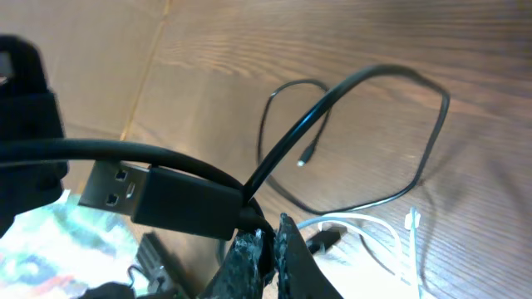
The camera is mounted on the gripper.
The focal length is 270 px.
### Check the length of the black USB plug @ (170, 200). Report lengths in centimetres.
Around 5.0 centimetres, longest side.

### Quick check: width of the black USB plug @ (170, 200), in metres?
Looks like 0.018 metres.

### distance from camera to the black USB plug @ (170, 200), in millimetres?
The camera is 87 millimetres from the black USB plug @ (170, 200).

